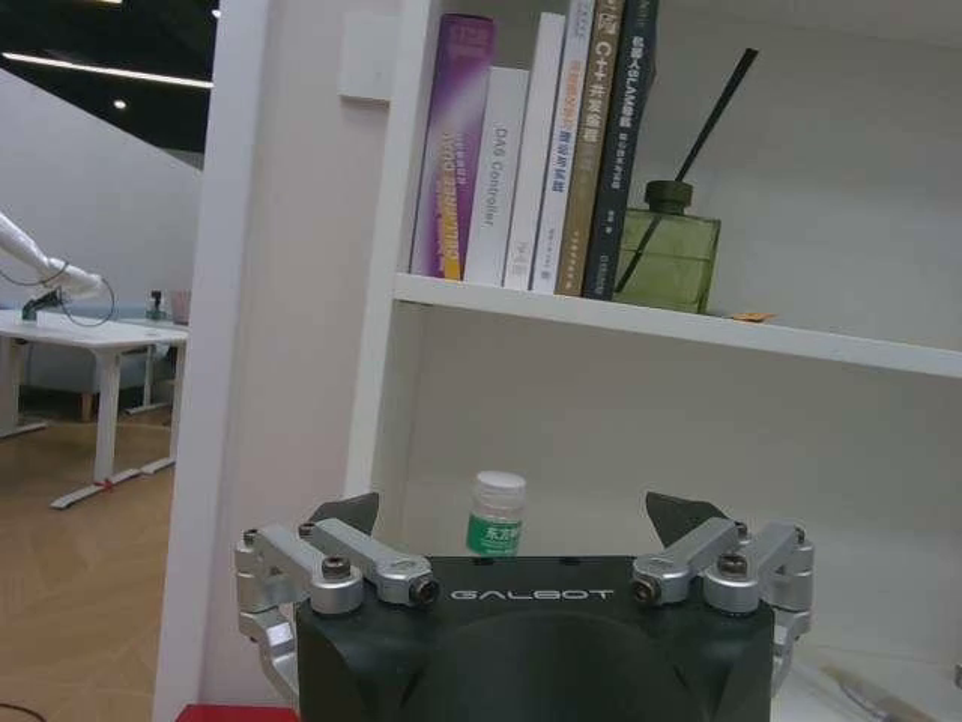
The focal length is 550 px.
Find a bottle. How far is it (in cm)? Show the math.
Position in the image: (499, 489)
Opposite edges: (471, 511), (520, 517)
Size in pixels = sqrt((520 - 471)^2 + (517 - 511)^2) = 49 px
True size ≈ 3.5 cm
Distance = focal length * true size / size in pixels = 550 * 3.5 / 49 = 39.3 cm
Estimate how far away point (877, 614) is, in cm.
58.3
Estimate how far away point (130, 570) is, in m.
1.829
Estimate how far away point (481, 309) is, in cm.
35.8
